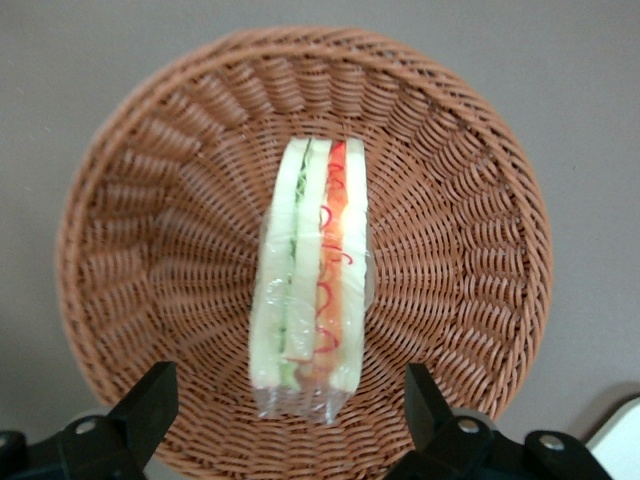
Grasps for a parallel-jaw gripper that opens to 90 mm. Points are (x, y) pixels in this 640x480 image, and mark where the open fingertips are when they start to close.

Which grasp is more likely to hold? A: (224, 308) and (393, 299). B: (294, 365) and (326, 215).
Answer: A

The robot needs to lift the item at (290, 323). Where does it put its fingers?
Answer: [[231, 295], [389, 290]]

